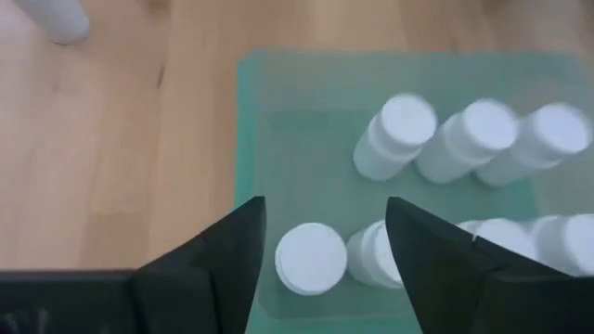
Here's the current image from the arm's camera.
Query: If the round cap @ (310,260) and the bottle @ (401,128) were packed into a tray keeping their left-to-right order from the photo, which end would the bottle @ (401,128) go in, right or left?
Result: right
Query: When the bottle @ (401,128) is pulled away from the round cap @ (310,260), which side of the bottle @ (401,128) goes last, right or left?
Result: left
